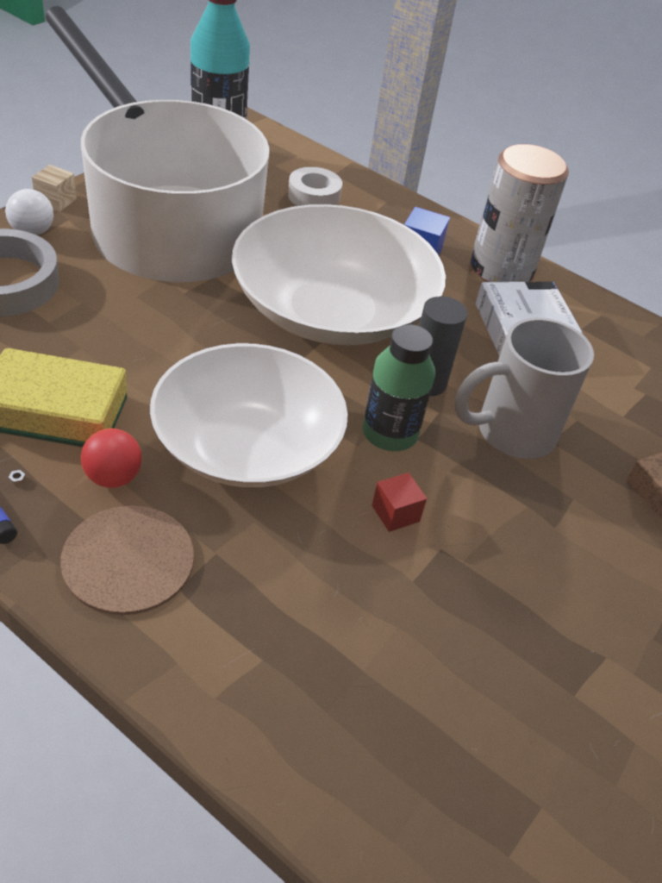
**Question:** Give me the direct distance from the ball at pixel (111, 458) to the nut at pixel (15, 475). Use millimeters.
**Answer:** 81 millimeters

**Question:** Please report the distance between the lens and the nut at pixel (15, 475). Use millimeters.
**Answer:** 649 millimeters

**Question:** Can you tell how far the cylinder at pixel (444, 335) is from the camera? Use millimeters.
**Answer:** 714 millimeters

**Question:** Need depth of the can at pixel (518, 214) from the camera. Use millimeters.
**Answer:** 823 millimeters

**Question:** Pick the farther one: the point at (640, 397) or the point at (71, 430).
**Answer:** The point at (640, 397)

**Question:** Along the viewing direction, how far away is the point at (528, 203)? Use millimeters.
**Answer:** 814 millimeters

